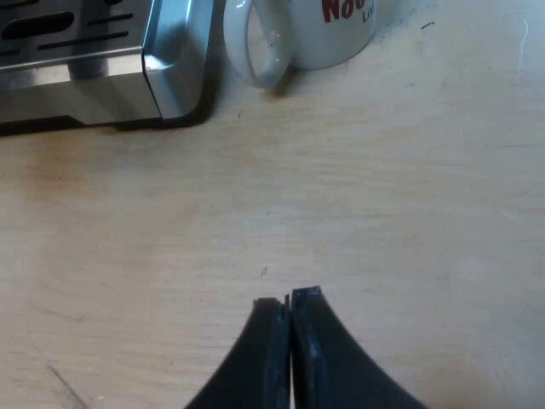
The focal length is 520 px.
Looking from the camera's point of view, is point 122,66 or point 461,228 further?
point 122,66

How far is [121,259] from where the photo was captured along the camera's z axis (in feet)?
1.063

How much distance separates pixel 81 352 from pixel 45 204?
0.113 meters

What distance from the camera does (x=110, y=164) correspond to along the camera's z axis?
36.2cm

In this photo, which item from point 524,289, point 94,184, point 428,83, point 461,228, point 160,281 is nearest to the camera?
point 524,289

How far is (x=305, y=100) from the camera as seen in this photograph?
1.150 feet

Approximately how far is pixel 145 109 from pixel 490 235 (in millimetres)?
226

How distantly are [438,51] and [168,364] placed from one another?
0.258 m

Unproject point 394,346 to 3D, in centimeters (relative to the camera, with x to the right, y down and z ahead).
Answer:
(5.8, 6.7, 26.4)

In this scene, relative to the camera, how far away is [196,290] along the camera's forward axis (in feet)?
0.994

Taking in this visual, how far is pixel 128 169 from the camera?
35.6 cm

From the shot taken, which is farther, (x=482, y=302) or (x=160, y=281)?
(x=160, y=281)

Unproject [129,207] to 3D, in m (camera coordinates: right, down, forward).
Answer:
(-0.098, -0.004, 0.341)

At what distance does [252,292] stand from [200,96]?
5.45 inches

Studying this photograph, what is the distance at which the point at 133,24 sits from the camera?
0.334m

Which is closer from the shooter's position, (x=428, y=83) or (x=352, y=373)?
(x=352, y=373)

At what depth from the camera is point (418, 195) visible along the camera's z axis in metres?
0.300

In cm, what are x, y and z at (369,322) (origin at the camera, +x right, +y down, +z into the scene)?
(4.6, 5.7, 27.2)

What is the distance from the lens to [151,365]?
0.944 feet

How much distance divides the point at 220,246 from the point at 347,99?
0.128 meters

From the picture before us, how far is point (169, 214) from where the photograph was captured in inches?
13.06

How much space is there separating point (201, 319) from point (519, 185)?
19.2 cm

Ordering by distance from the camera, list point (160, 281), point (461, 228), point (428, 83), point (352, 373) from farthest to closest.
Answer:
point (428, 83), point (160, 281), point (461, 228), point (352, 373)
